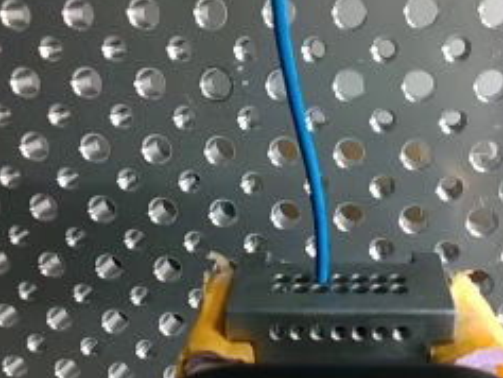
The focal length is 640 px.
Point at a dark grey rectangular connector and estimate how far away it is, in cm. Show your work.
Location: (372, 317)
Edge pixels: (227, 310), (452, 307)
Apparent size = sqrt((452 - 227)^2 + (310 - 307)^2) = 225 px
Real size ≈ 4.3 cm
Distance = focal length * real size / apparent size = 640 * 4.3 / 225 = 12.2 cm
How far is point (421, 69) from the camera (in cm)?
18.1
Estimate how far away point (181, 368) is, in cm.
12.4
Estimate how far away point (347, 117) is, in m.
0.188
